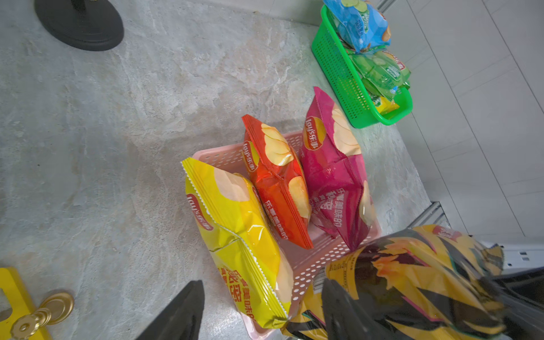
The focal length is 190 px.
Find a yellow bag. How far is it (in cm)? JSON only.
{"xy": [250, 260], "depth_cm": 17.0}
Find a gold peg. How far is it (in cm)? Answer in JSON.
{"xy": [55, 308], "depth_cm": 21.5}
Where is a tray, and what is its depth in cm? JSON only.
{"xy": [223, 157], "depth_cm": 30.4}
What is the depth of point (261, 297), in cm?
17.2
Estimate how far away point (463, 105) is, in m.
0.630
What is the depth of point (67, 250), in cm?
24.8
